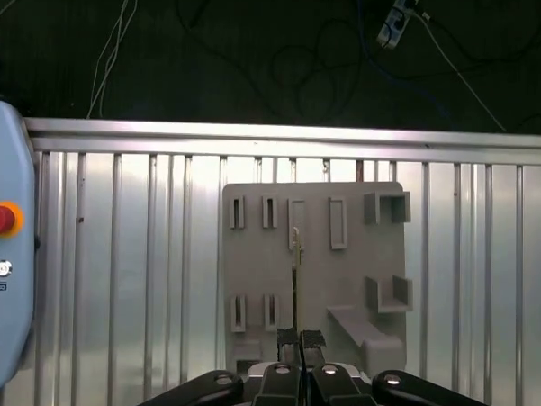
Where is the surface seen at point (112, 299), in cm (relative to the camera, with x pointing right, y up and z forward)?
(-17.8, -10.8, 39.9)

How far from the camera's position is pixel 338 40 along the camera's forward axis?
4.178 ft

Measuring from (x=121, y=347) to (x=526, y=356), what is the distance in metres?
0.476

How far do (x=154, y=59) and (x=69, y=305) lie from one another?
3.468 feet

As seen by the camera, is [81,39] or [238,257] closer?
[238,257]

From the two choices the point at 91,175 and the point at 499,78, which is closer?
the point at 91,175

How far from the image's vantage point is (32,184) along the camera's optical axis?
14.71 inches

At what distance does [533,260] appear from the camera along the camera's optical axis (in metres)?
0.423

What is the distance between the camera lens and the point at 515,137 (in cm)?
42.6

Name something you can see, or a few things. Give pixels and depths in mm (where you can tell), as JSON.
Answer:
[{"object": "plate", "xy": [260, 267], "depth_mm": 400}, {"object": "teach pendant", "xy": [8, 257], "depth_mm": 362}, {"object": "ram", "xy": [296, 275]}]

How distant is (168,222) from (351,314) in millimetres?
225

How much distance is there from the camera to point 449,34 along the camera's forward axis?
1301 mm

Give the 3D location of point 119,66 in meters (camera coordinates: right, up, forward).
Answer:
(-0.521, 0.472, 1.236)

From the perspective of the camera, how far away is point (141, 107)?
4.051 ft

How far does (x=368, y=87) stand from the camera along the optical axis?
127.6 centimetres

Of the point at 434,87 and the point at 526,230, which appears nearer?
the point at 526,230

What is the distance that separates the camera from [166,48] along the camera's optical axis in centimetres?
124.4

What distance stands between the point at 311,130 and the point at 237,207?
12.5 cm
